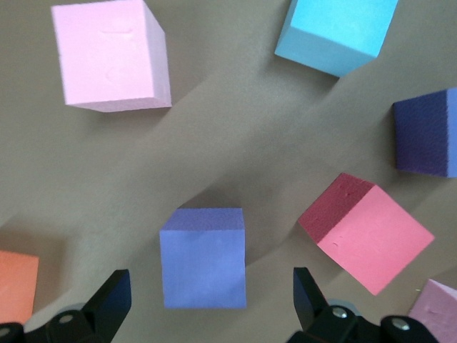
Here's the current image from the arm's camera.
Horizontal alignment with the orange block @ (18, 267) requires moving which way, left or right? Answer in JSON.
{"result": "left"}
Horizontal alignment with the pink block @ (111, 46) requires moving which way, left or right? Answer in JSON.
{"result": "left"}
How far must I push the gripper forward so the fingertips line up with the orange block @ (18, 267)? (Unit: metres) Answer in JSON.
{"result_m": 0.077}
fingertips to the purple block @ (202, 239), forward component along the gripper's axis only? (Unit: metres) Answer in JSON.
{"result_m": 0.031}
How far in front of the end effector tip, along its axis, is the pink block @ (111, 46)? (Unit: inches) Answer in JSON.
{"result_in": 1.2}
